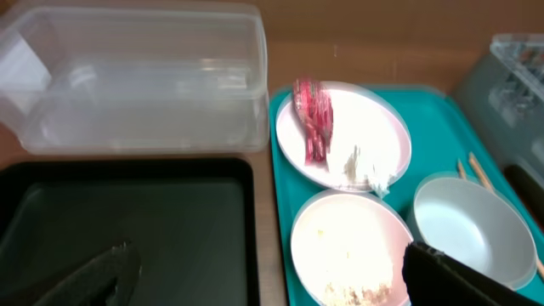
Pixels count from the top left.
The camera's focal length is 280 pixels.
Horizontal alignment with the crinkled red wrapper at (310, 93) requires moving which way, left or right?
right

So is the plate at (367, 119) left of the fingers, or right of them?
right

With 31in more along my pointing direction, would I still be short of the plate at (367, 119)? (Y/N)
N

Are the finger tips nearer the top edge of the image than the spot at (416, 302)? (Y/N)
Y

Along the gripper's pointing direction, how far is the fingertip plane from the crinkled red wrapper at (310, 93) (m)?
0.326m

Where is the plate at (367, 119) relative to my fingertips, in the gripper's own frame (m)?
0.143m right, 0.065m down, 0.327m forward

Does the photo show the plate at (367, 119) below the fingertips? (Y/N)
N

